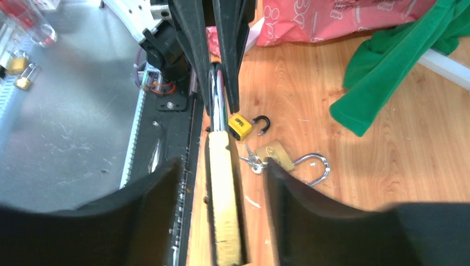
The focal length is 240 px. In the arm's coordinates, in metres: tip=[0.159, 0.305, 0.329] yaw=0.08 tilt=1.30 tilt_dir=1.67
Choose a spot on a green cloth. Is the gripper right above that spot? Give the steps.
Green cloth: at (386, 68)
Going straight down, the gripper lands at: (223, 163)
Gap right in the picture ≈ 0.167 m
Gap up in the picture ≈ 0.125 m
Picture right, in the arm's axes = (cos(yaw), sin(yaw)) = (cos(0.08), sin(0.08)) = (0.997, 0.080)
Picture up, in the arm's axes = (-sin(yaw), cos(yaw)) = (-0.080, 0.997)
Move = gap right × picture right + gap up × picture up = 0.167 × (0.997, 0.080) + 0.125 × (-0.080, 0.997) = (0.156, 0.138) m
New position = tip + move = (0.159, 0.305) + (0.156, 0.138) = (0.315, 0.443) m
Distance to move = √(0.156² + 0.138²) = 0.208 m
Lined up (within 0.02 m)? 0.208 ≥ 0.02, so no
